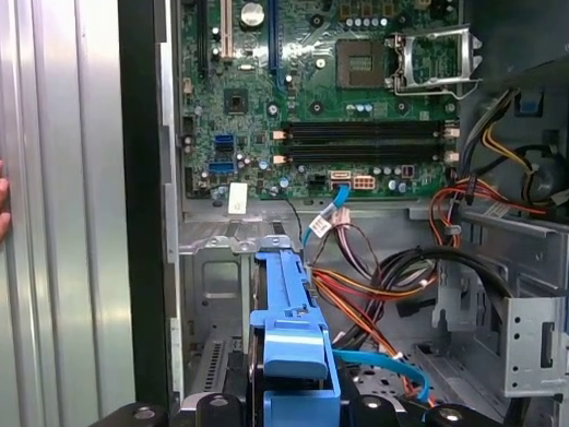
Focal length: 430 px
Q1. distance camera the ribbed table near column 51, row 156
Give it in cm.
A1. 39.5

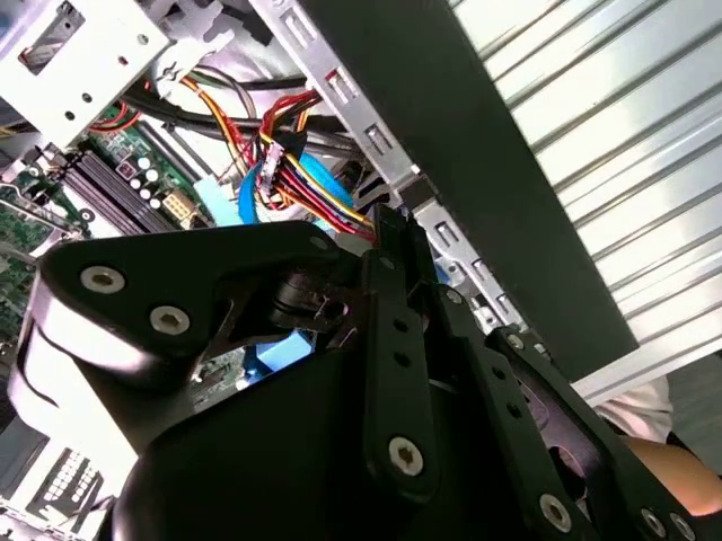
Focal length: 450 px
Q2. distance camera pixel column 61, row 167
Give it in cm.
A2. 30.2

